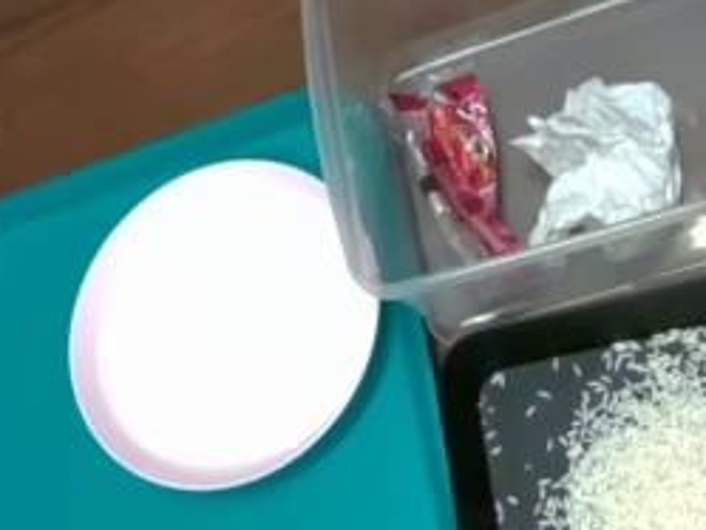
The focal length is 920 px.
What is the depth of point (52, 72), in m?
0.620
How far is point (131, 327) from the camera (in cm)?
53.2
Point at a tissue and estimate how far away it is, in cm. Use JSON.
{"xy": [602, 143], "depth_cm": 43.5}
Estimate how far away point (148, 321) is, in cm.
53.0
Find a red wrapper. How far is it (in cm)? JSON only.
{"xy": [443, 114], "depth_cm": 49.9}
